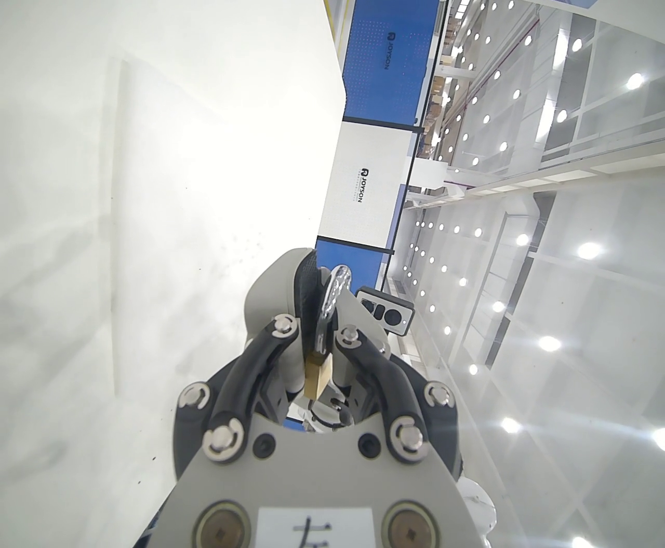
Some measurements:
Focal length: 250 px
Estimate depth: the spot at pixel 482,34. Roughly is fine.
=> 4.98 meters.
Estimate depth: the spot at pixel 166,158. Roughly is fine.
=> 0.15 meters.
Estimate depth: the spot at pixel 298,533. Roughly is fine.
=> 0.05 meters.
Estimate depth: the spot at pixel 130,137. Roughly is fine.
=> 0.12 meters.
